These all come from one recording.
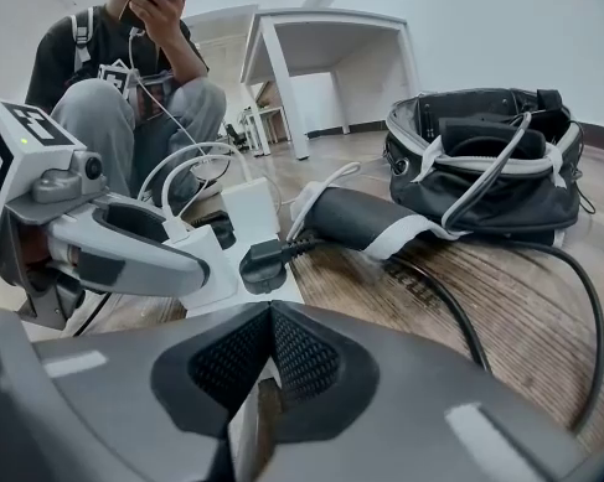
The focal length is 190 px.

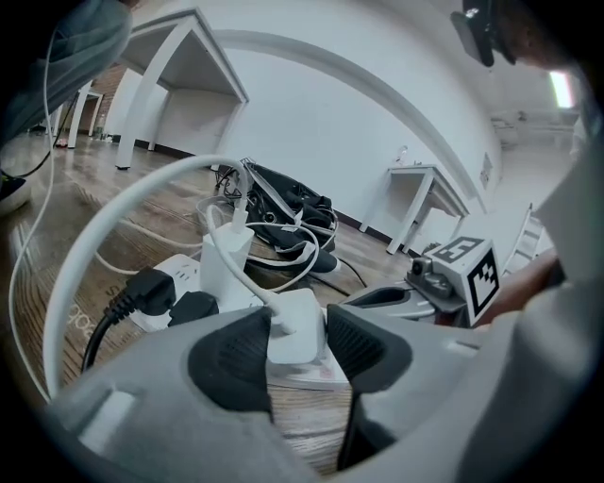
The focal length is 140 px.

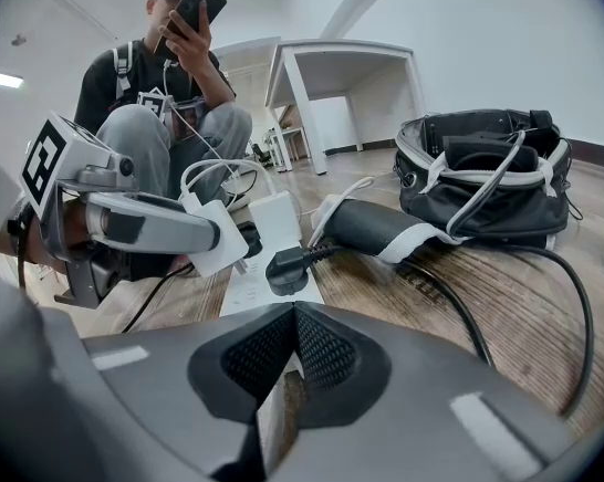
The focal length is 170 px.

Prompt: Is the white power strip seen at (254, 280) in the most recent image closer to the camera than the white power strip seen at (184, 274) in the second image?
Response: no

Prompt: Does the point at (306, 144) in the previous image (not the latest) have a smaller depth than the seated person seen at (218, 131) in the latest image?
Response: no

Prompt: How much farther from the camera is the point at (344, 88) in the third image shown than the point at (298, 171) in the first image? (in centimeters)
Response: 68.2

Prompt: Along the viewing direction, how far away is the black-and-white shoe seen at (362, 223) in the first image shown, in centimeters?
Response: 10.9

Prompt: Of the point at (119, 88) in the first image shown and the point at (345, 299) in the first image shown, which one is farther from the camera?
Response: point at (119, 88) in the first image shown

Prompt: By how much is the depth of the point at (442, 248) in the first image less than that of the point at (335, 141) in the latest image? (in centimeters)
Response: 212.4

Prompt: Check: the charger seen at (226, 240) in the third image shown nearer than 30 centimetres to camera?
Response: yes

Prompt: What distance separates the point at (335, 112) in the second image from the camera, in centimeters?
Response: 108.3

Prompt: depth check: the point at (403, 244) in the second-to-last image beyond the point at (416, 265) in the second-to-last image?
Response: yes

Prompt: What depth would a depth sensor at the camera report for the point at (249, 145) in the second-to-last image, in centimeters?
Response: 115.8

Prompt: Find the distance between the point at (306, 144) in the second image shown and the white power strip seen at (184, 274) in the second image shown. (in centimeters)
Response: 142.1

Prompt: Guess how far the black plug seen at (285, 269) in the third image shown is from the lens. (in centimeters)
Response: 13.7

